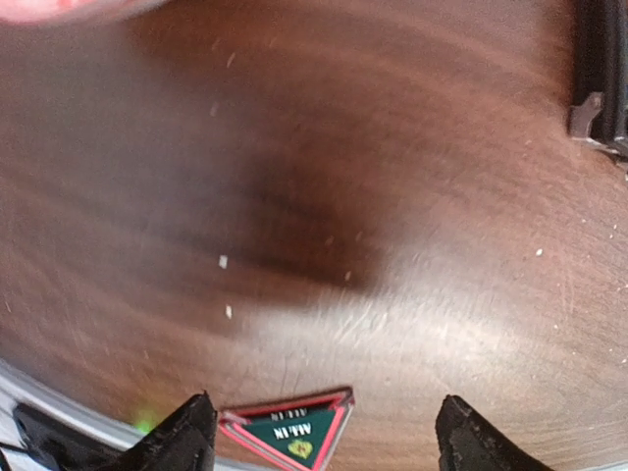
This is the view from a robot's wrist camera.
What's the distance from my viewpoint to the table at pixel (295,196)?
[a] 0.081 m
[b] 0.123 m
[b]
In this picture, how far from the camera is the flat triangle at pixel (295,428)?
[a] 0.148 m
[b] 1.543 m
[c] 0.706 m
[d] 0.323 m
[a]
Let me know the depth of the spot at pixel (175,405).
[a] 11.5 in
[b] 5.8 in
[b]
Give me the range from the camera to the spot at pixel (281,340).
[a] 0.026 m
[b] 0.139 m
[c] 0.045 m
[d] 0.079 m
[b]
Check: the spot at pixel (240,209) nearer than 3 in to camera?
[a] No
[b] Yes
[a]
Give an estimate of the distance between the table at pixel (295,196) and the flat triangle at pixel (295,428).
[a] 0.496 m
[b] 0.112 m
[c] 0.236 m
[b]
